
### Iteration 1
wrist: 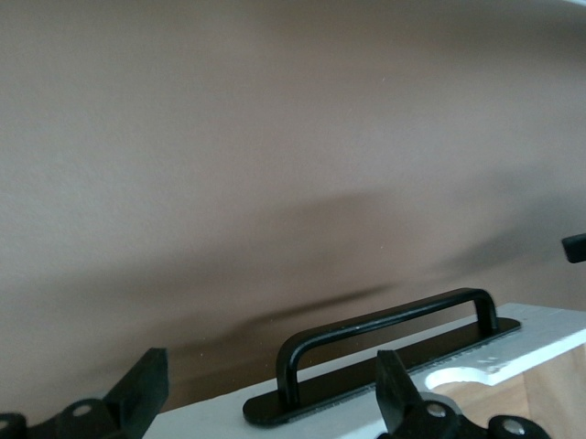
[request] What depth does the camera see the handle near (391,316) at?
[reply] Roughly 0.24 m.
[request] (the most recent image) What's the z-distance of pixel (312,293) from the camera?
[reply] Depth: 0.35 m.
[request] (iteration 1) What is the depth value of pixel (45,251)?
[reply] Approximately 0.25 m.

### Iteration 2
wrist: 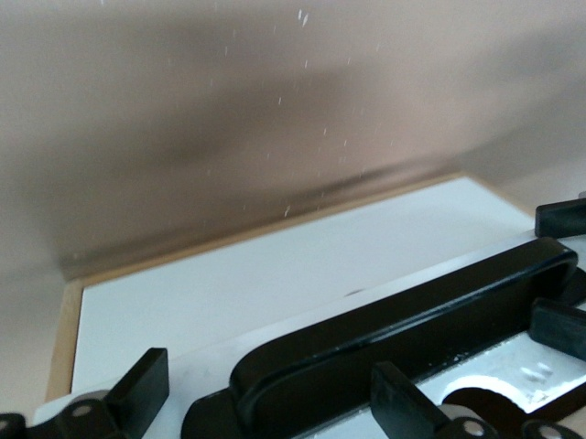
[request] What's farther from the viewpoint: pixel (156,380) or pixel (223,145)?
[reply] Farther: pixel (223,145)
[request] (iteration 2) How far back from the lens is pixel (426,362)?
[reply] 0.15 m.
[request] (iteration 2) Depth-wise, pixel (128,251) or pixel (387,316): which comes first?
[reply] Going with pixel (387,316).
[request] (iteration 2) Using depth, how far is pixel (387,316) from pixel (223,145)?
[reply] ~0.16 m
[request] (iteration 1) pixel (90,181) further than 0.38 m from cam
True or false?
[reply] false
